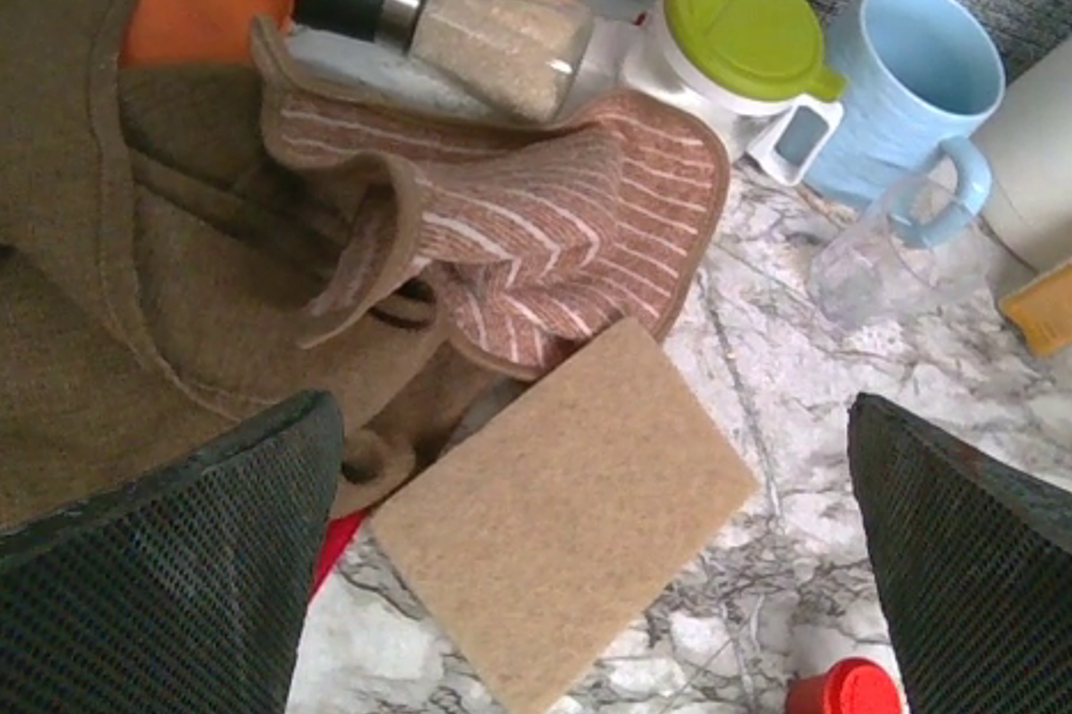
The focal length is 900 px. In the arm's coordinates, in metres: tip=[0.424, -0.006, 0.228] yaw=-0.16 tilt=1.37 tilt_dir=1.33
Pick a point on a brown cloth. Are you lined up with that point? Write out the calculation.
Brown cloth: at (99, 265)
Spot straight below the gripper: (365, 605)
Offset right in the picture: about -0.101 m
Offset up in the picture: about 0.082 m
Picture right, in the arm's axes = (cos(yaw), sin(yaw)) = (cos(-0.16), sin(-0.16)) = (0.987, -0.159)
Picture up, in the arm's axes = (-sin(yaw), cos(yaw)) = (0.159, 0.987)
Move = offset right * picture right + offset up * picture up = -0.101 * (0.987, -0.159) + 0.082 * (0.159, 0.987) = (-0.087, 0.097) m
Goal = tip + move = (0.424, -0.006) + (-0.087, 0.097) = (0.337, 0.091) m
Distance to move = sqrt((-0.087)^2 + 0.097^2) = 0.130 m
Lined up (within 0.02 m)? 0.130 >= 0.02, so no
